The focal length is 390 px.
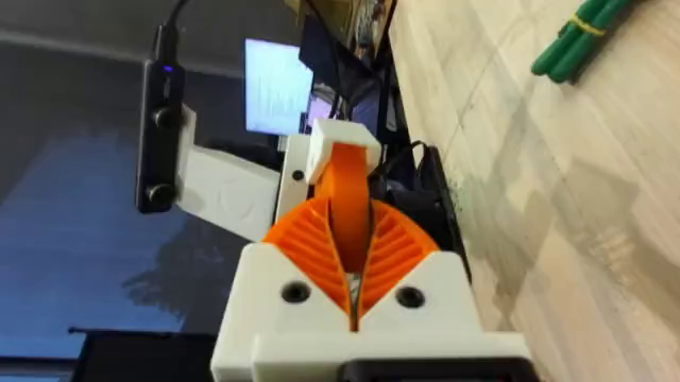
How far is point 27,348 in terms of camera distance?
1770 mm

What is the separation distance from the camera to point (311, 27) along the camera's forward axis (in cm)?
94.3

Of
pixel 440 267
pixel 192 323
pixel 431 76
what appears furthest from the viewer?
pixel 192 323

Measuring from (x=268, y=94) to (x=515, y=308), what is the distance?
1.683m

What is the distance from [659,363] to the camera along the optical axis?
19.9 cm

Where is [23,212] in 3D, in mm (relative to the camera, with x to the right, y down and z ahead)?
(-1694, 144, 2048)

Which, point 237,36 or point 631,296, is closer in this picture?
point 631,296

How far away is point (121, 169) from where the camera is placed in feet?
7.454

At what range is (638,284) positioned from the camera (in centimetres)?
21.4

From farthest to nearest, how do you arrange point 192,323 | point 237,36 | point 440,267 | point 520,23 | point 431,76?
point 237,36, point 192,323, point 431,76, point 520,23, point 440,267

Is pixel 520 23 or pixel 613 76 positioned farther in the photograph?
pixel 520 23

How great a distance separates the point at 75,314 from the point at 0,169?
972mm

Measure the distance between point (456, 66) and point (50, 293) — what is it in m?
2.220

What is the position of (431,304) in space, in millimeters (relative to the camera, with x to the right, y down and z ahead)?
(25, 33, 109)

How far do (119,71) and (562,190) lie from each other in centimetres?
297.0

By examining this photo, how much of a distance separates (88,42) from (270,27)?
1225 millimetres

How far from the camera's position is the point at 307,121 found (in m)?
1.860

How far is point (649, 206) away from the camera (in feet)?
0.693

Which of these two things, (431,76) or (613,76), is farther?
(431,76)

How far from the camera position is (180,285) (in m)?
2.018

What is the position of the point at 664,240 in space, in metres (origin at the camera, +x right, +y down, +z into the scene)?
(0.166, 0.029, 0.202)

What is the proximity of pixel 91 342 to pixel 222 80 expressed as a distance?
1828 millimetres

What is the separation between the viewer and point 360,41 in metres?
1.337
